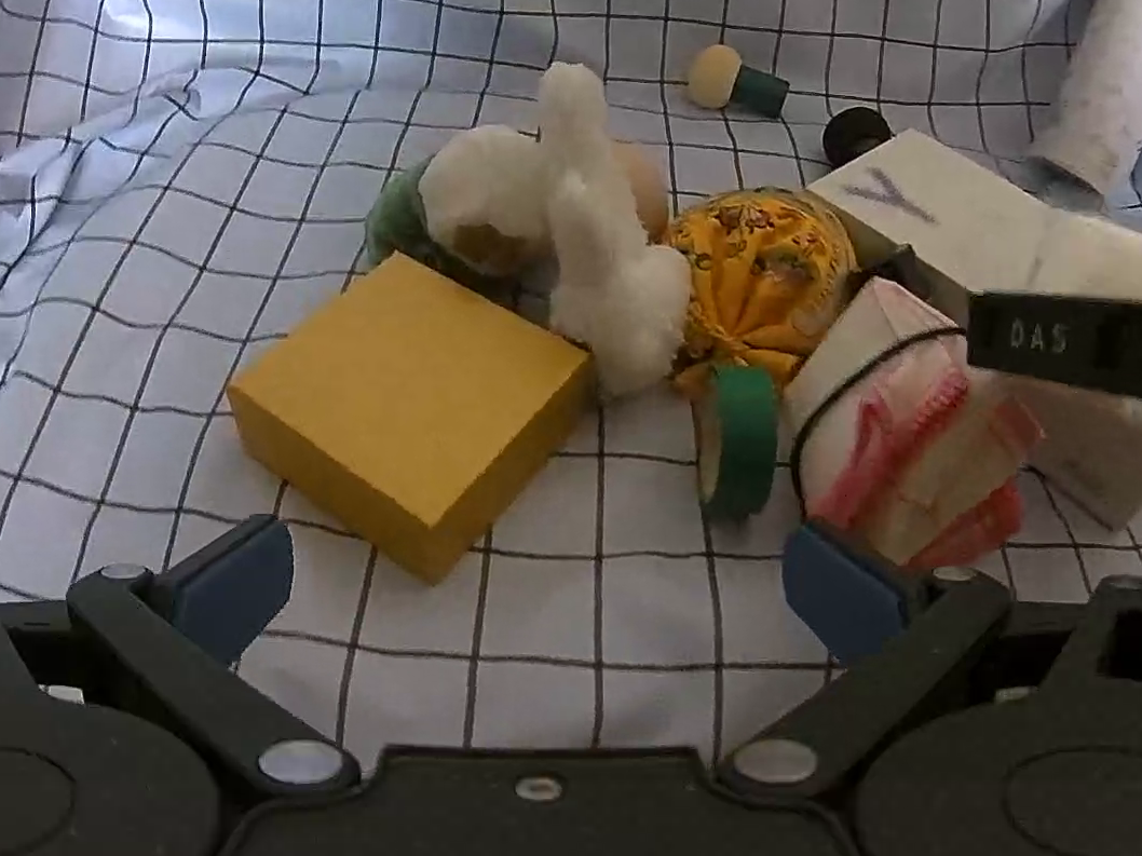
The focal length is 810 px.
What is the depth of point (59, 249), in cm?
31.3
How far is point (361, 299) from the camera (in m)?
0.265
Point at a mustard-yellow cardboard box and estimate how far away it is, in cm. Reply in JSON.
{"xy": [411, 405], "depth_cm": 23.6}
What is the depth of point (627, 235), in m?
0.259
